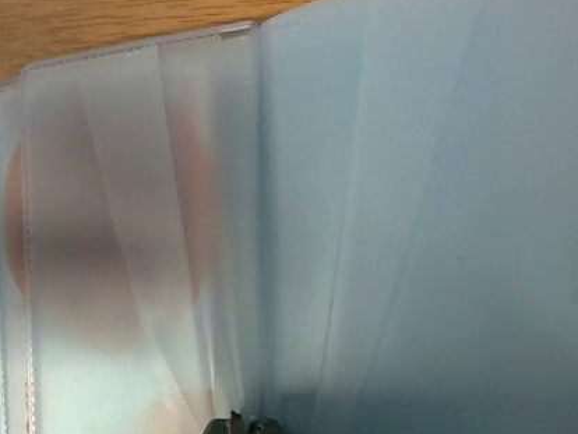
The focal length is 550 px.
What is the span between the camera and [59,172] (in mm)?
107

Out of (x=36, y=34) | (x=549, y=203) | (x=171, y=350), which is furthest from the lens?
(x=36, y=34)

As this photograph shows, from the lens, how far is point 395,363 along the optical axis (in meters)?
0.082

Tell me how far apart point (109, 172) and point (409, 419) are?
2.68 inches

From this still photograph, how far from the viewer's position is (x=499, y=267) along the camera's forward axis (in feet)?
0.253

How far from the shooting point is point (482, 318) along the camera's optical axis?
0.253 feet

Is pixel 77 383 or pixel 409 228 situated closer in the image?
pixel 409 228

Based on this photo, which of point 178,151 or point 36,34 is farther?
point 36,34

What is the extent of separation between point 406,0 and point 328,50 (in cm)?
1.4

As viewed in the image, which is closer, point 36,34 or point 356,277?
point 356,277

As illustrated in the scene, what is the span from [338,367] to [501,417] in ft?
0.079

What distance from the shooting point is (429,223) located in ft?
0.268

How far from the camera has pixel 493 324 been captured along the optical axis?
7.7 centimetres

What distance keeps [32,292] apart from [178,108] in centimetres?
5.1

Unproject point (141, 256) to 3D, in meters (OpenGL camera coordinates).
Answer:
(-0.027, -0.007, -0.100)

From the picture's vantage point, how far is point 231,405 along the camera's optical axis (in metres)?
0.092

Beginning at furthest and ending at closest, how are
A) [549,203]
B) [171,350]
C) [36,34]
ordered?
1. [36,34]
2. [171,350]
3. [549,203]

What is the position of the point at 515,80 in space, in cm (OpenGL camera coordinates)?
(3.1, 1.8, -7.9)

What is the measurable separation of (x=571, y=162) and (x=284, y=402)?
0.182ft

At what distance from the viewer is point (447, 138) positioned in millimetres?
82

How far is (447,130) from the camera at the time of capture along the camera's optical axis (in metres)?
0.082

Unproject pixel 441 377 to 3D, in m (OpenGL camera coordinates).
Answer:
(0.022, -0.023, -0.079)
